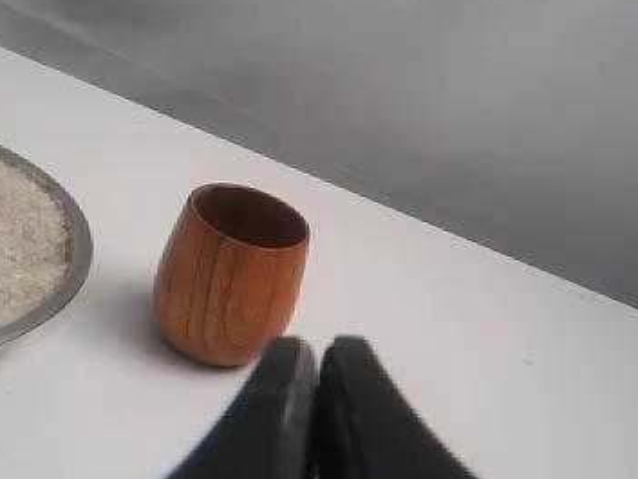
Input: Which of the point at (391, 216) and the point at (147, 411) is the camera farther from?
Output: the point at (391, 216)
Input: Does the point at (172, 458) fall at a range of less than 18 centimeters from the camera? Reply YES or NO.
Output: NO
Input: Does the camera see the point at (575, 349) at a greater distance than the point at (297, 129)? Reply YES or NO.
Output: NO
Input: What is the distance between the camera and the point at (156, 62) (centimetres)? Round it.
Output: about 86 centimeters
